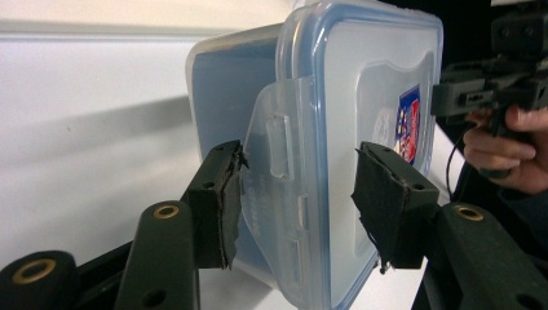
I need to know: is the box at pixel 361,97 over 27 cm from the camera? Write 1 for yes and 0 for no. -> 0
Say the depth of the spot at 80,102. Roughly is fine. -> About 17 cm
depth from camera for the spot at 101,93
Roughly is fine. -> About 18 cm
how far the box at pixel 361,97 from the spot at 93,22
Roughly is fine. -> About 18 cm
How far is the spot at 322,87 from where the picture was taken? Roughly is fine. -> About 9 cm
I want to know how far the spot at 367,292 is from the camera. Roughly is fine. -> About 21 cm
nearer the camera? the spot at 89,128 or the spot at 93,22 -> The spot at 89,128
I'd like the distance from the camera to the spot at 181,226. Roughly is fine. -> About 7 cm
